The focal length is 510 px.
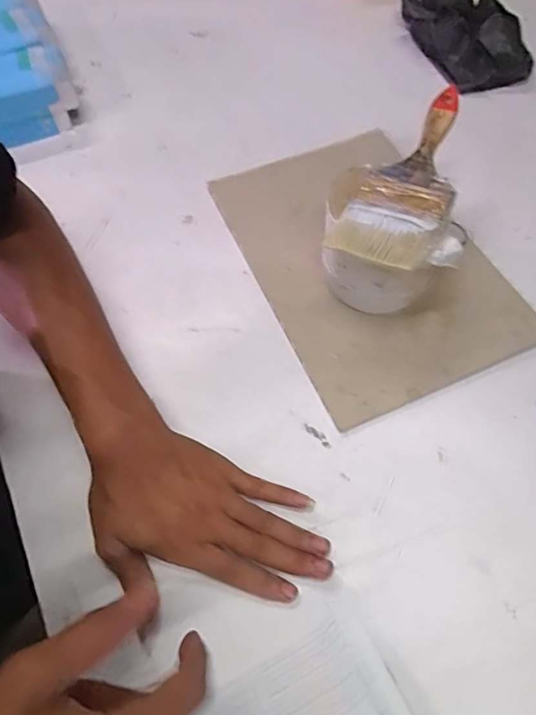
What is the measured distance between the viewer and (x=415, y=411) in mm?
407

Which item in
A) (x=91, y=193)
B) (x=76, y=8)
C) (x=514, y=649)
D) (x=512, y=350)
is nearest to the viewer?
(x=514, y=649)

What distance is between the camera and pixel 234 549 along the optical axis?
34.7cm

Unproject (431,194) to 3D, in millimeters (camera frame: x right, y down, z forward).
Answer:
(128, -127, 395)

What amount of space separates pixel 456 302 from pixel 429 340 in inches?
1.89

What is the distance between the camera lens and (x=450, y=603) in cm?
34.1

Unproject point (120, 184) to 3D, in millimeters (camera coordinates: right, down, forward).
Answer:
(-161, -188, 564)

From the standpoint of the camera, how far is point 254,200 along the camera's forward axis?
53.9cm

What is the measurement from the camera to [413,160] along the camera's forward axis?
0.42m

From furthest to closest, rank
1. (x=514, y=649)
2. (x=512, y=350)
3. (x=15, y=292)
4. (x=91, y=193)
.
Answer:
(x=91, y=193)
(x=512, y=350)
(x=15, y=292)
(x=514, y=649)

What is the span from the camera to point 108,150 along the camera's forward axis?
59.4 centimetres

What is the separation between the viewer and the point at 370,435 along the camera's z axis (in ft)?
1.31

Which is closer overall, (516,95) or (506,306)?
(506,306)

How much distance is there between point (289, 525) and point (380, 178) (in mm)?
282

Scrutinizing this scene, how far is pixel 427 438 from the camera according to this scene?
1.300 ft

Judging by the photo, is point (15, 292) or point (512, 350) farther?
point (512, 350)

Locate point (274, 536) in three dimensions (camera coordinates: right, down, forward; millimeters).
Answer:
(5, 126, 353)

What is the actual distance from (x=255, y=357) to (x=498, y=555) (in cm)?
24.3

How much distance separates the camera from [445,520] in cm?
36.9

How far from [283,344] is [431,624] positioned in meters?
0.24

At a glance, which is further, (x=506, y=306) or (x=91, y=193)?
(x=91, y=193)

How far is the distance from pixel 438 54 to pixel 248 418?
532 millimetres

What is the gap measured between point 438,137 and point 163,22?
512mm
